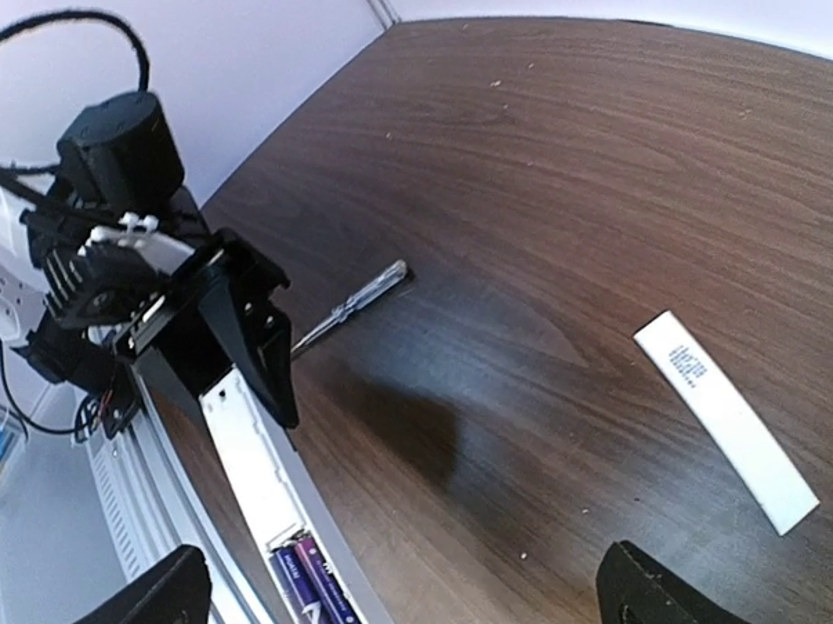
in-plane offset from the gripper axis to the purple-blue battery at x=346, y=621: 2.0 centimeters left, 6.6 centimeters down
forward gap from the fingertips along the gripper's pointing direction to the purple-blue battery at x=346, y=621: 2.7 centimeters
